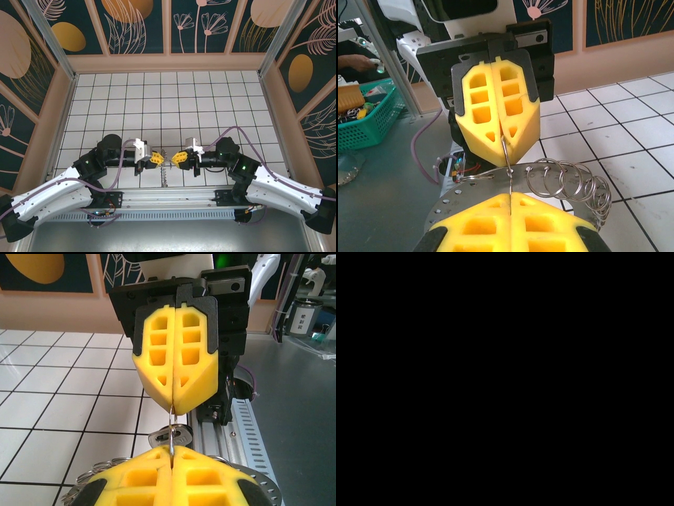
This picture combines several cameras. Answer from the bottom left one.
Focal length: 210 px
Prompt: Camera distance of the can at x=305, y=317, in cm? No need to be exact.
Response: ~64 cm

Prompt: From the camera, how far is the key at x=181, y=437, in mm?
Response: ~119 mm

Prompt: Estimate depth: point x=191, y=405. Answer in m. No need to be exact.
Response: ~0.12 m

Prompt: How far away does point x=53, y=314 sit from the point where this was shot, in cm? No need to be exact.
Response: ~72 cm

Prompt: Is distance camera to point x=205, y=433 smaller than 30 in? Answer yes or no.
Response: yes

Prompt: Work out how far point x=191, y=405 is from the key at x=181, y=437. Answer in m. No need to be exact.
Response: ~0.02 m

